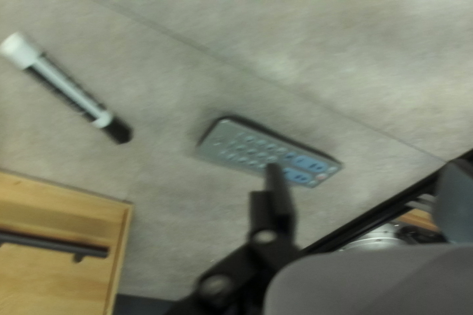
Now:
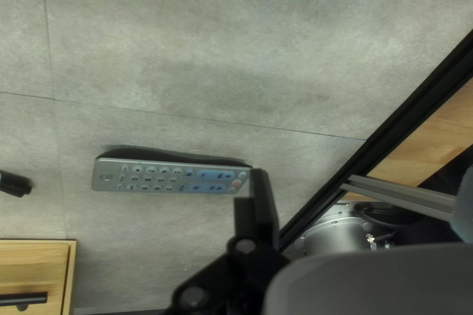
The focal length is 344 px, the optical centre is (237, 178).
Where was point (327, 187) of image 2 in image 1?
[390, 203]
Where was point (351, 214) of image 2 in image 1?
[396, 235]
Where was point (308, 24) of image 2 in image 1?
[465, 34]
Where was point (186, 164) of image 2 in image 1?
[292, 146]
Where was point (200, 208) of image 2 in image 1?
hidden
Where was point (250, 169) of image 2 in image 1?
[339, 166]
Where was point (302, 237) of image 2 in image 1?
[343, 249]
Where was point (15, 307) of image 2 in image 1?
[71, 257]
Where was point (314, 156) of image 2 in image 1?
[395, 168]
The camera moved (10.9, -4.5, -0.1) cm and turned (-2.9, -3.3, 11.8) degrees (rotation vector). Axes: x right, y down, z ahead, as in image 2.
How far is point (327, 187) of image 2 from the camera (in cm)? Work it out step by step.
In image 1: (390, 203)
Lens distortion: small
With the camera's turn undone = (390, 203) rotated by (2.9, 3.3, -11.8) degrees = (414, 151)
Shift in x = 414 − 327 = 87 px
Pixels from centre = 414 − 237 = 177 px
Depth = (focal length × move right − pixels from centre × move ahead) / shift = (344 × 10.9 − 177 × (-0.1)) / 87 = (3749.6 − (-17.7)) / 87 = 3767.3 / 87 = 43.3 cm
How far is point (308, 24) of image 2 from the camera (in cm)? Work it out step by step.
In image 1: (465, 34)
Lens distortion: small
With the camera's turn undone = (465, 34) rotated by (2.9, 3.3, -11.8) degrees = (462, -42)
Shift in x = 462 − 308 = 154 px
Pixels from centre = 462 − 237 = 225 px
Depth = (focal length × move right − pixels from centre × move ahead) / shift = (344 × 10.9 − 225 × (-0.1)) / 154 = (3749.6 − (-22.5)) / 154 = 3772.1 / 154 = 24.5 cm
